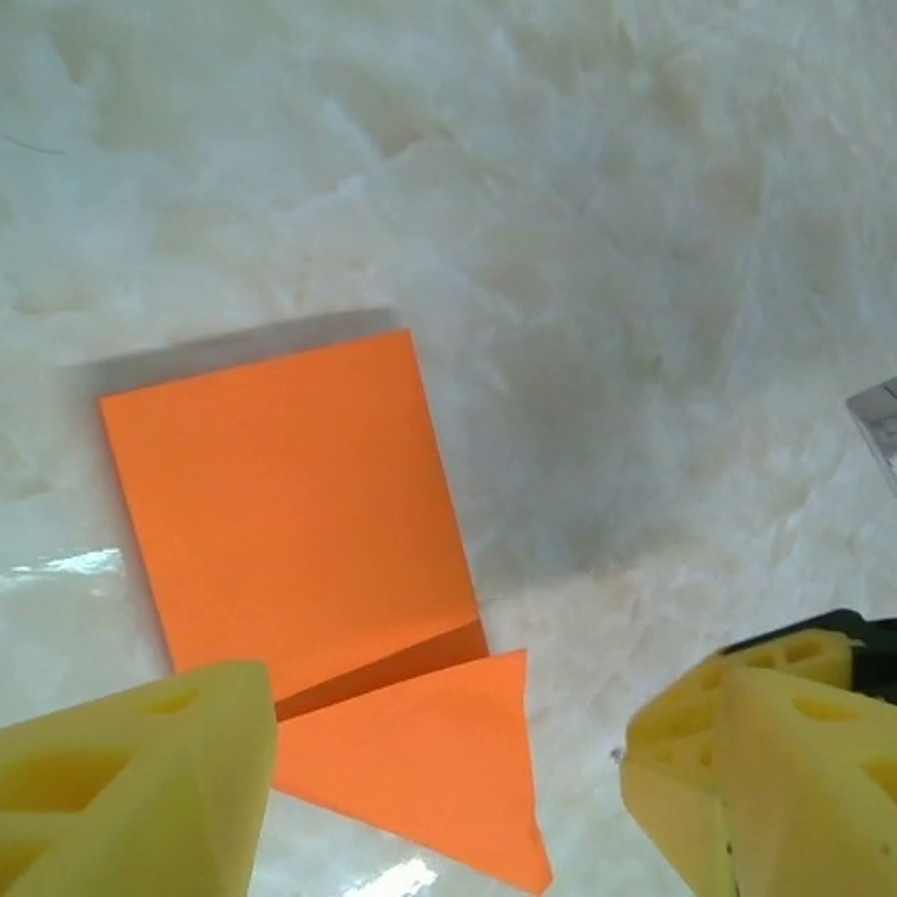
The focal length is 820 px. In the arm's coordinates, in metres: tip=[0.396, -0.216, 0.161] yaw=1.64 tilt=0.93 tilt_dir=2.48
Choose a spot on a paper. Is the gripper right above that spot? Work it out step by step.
Paper: at (283, 480)
Spot straight below the gripper: (105, 622)
Offset right in the image ~ 0.045 m
Offset up in the image ~ 0.039 m
Image right, in the arm's axes = (cos(yaw), sin(yaw)) = (cos(1.64), sin(1.64)) = (-0.069, 0.998)
Image up, in the arm's axes = (-sin(yaw), cos(yaw)) = (-0.998, -0.069)
Move = offset right * image right + offset up * image up = 0.045 * (-0.069, 0.998) + 0.039 * (-0.998, -0.069) = (-0.042, 0.042) m
Target = tip + move = (0.396, -0.216) + (-0.042, 0.042) = (0.354, -0.174) m
Length of the move = sqrt((-0.042)**2 + 0.042**2) = 0.059 m
Lined up (within 0.02 m)? 0.059 >= 0.02, so no
